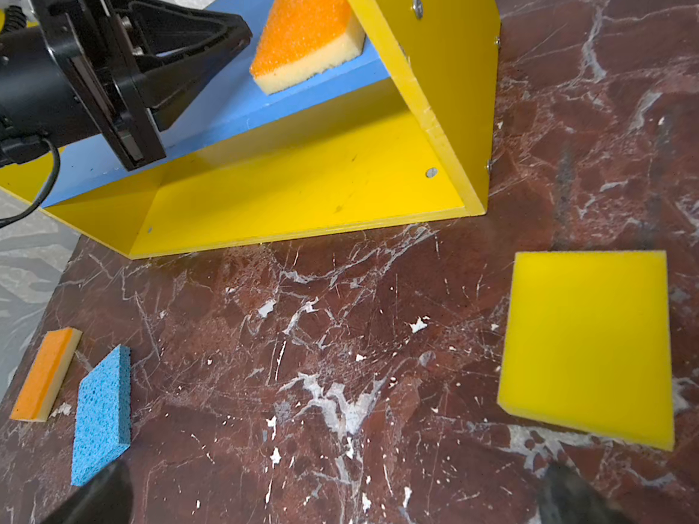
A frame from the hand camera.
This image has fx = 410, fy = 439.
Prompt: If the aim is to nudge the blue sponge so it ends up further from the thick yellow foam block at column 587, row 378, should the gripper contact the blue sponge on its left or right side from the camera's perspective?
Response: right

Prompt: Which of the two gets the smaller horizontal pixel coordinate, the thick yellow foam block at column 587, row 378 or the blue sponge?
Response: the blue sponge

